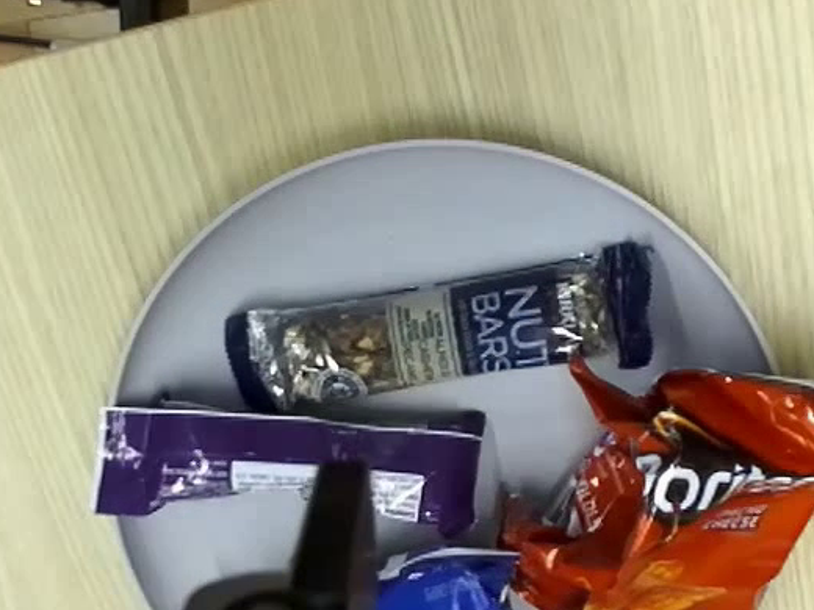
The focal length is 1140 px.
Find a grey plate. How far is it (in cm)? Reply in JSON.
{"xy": [398, 215], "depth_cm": 42.6}
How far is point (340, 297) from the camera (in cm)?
43.6
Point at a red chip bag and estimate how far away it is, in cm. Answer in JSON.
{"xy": [662, 540], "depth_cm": 37.6}
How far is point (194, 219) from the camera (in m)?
0.435
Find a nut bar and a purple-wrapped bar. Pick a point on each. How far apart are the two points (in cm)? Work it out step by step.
Nut bar: pixel (529, 316), depth ≈ 41.5 cm
Purple-wrapped bar: pixel (182, 454), depth ≈ 42.6 cm
Offset across the image ≈ 13.8 cm
Depth offset = 42.6 - 41.5 = 1.1 cm
Distance = sqrt(offset across the image^2 + depth offset^2) = sqrt(13.8^2 + 1.1^2) = 13.8 cm
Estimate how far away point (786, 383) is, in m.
0.381
